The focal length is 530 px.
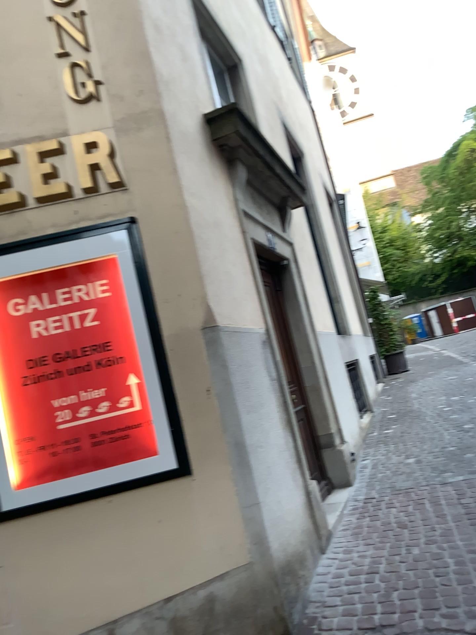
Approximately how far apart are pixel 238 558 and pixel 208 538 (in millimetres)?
186

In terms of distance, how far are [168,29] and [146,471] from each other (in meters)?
2.91

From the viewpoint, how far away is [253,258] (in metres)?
4.30

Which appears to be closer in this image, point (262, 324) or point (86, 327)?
point (86, 327)

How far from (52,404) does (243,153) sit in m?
2.44

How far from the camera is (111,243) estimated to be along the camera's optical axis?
2.93m

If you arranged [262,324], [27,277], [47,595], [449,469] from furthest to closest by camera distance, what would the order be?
[449,469] > [262,324] > [27,277] > [47,595]

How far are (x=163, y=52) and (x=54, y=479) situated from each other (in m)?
2.68

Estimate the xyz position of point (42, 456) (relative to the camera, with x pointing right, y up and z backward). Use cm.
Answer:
(-107, -77, -288)

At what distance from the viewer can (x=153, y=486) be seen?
9.18ft

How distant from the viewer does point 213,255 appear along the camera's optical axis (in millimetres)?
3352

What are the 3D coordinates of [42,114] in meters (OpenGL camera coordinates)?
(-1.13, 1.16, -3.04)

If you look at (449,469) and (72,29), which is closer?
(72,29)

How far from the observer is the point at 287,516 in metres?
3.22

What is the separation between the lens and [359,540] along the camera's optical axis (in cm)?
373

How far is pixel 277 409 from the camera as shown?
12.1ft

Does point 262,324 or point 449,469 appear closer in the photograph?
point 262,324

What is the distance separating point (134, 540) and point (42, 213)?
6.04ft

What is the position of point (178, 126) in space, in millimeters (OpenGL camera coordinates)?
(-381, 1193, -3334)

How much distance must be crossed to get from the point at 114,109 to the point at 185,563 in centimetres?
254

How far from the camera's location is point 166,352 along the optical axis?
2895 millimetres

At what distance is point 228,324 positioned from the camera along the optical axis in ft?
10.7

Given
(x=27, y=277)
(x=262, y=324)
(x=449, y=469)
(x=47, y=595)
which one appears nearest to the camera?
(x=47, y=595)
